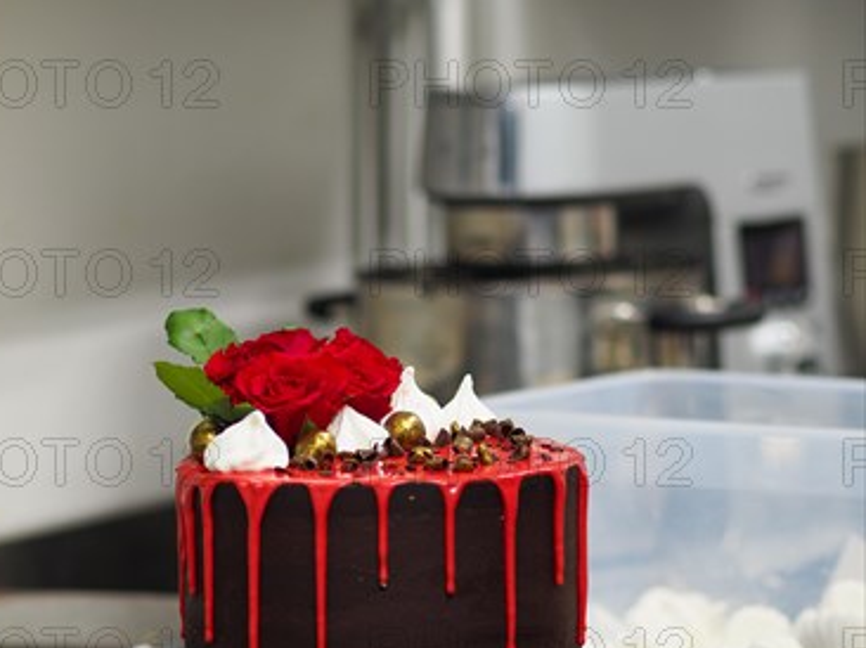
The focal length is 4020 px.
| width of the kitchen appliance at pixel (x=647, y=214) in scene | 0.3 m. |
| viewer distance to the chocolate cake | 1.8 m. |
| range the chocolate cake at pixel (x=386, y=594) to the kitchen appliance at pixel (x=647, y=214) | 1.6 m. |
